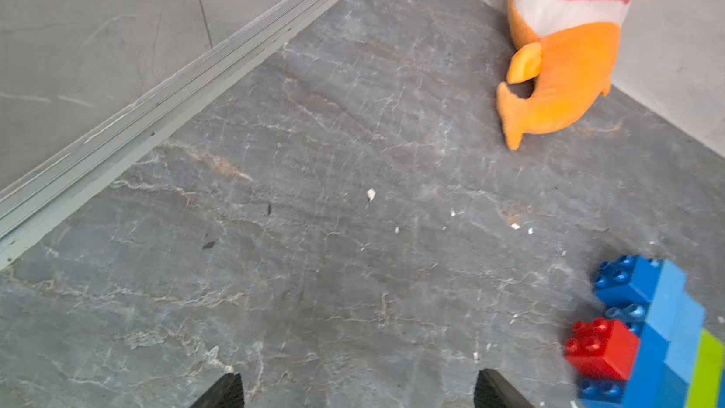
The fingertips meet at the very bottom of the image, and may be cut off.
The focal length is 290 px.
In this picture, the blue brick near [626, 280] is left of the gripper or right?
right
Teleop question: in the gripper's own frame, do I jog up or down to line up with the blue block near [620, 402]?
down
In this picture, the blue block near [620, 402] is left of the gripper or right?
right
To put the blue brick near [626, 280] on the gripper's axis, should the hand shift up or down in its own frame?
down
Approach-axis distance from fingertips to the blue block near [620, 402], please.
approx. 6.0 centimetres
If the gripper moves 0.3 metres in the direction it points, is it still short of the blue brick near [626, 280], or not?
no
